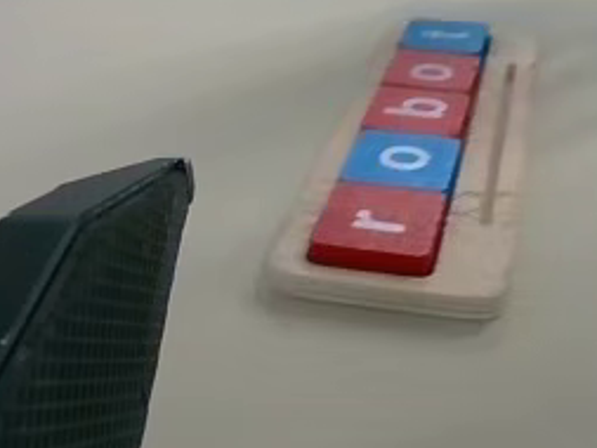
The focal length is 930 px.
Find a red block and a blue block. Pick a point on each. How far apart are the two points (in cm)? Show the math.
Red block: pixel (371, 229), depth ≈ 22.2 cm
Blue block: pixel (390, 159), depth ≈ 25.1 cm
Offset in the image plane ≈ 1.7 cm
Depth offset = 25.1 - 22.2 = 2.9 cm
Total distance = sqrt(offset in the image plane^2 + depth offset^2) = sqrt(1.7^2 + 2.9^2) = 3.4 cm
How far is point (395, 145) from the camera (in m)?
0.258
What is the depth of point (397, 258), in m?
0.214
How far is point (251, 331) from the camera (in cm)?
20.6
